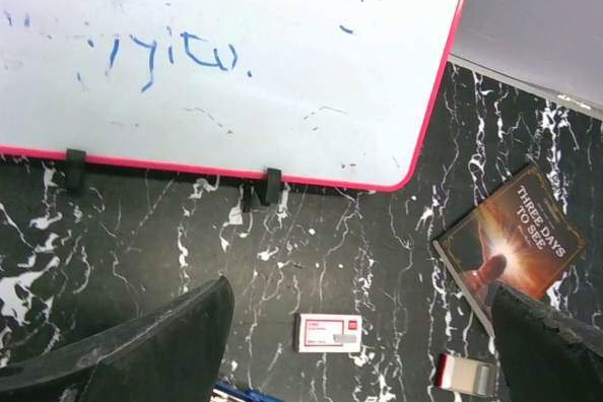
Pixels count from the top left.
Input: How far is the small white box located at (327, 331) from where the picture was taken?
Output: 0.451 m
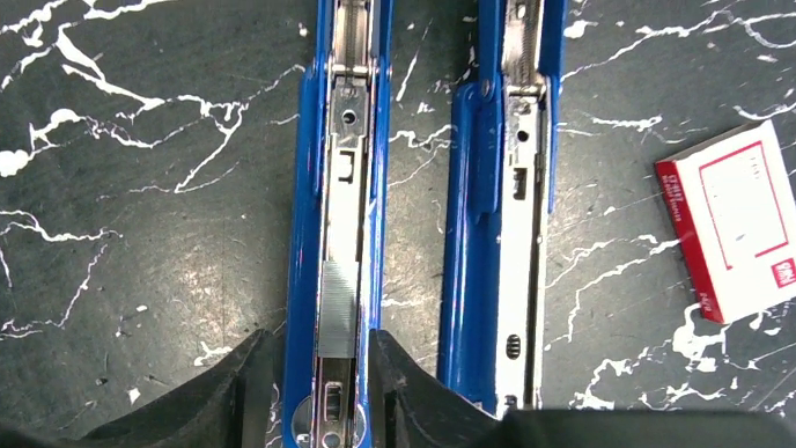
Input: How far is the small white box from where the picture was taken?
Output: 0.186 m
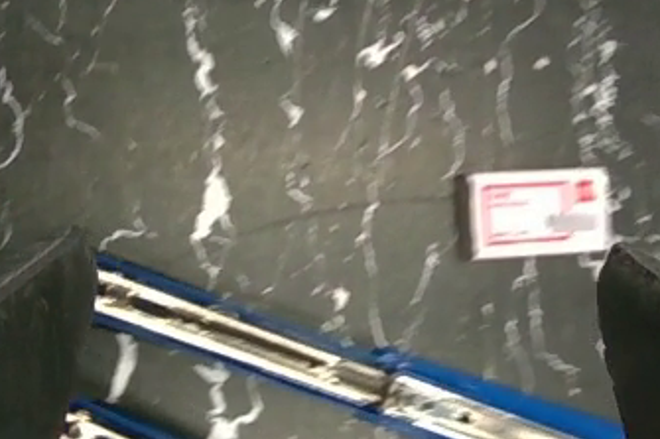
Input: How far is the small white box located at (538, 209) from where the picture was taken?
Output: 0.389 m
